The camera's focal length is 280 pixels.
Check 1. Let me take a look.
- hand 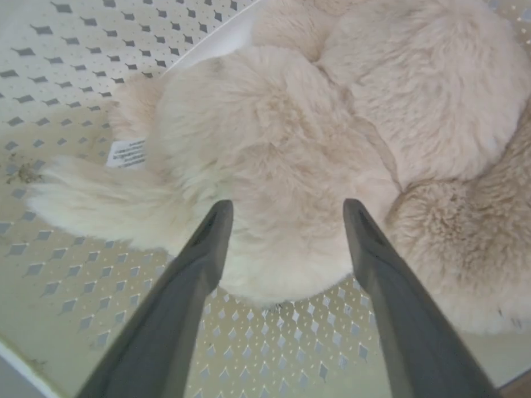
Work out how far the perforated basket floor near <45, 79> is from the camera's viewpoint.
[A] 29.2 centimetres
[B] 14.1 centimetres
B
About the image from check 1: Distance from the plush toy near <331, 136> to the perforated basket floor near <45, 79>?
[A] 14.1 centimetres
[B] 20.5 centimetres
A
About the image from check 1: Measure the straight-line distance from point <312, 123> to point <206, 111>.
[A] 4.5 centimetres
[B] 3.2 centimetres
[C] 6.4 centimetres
A
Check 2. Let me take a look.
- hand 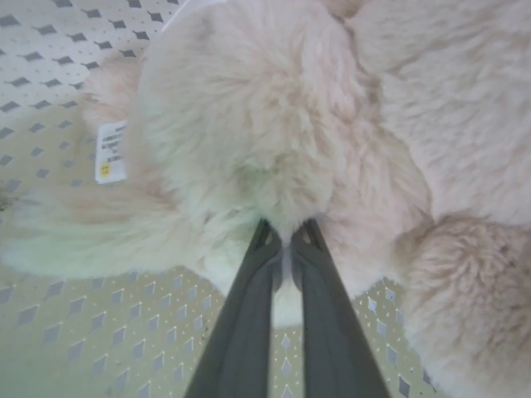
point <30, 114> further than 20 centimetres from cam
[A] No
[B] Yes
A
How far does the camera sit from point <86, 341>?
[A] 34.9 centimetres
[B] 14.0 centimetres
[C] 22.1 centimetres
B
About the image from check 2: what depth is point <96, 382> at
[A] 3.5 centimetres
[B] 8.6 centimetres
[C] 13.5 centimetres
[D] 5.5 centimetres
C
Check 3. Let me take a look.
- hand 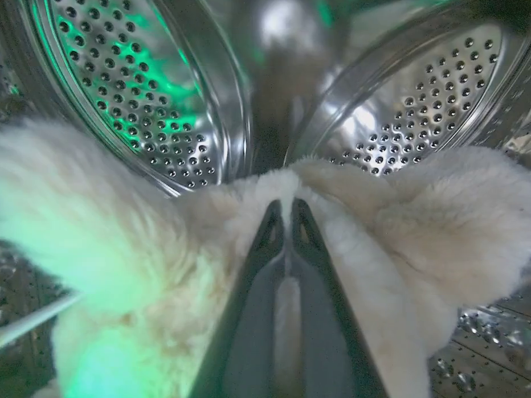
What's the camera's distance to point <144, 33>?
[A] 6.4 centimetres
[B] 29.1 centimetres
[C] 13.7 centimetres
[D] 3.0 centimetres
B
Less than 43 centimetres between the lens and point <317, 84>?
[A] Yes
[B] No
A
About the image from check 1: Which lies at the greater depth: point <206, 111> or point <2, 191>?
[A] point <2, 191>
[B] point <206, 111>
A
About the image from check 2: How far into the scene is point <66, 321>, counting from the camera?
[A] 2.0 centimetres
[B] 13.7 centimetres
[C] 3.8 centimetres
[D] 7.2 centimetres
B
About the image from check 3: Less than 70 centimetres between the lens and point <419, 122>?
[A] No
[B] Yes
B
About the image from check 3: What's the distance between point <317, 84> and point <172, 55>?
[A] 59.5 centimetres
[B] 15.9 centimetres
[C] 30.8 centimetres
B
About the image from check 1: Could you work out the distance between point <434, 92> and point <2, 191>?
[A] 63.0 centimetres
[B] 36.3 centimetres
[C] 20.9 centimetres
C
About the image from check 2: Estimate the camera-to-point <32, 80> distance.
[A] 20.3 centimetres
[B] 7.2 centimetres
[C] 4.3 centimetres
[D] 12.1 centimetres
D
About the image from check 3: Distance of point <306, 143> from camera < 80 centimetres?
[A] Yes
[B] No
A
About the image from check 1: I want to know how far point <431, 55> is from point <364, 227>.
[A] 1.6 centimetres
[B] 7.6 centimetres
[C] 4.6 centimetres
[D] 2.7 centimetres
B
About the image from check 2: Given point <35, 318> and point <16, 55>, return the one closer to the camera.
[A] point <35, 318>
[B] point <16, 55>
B
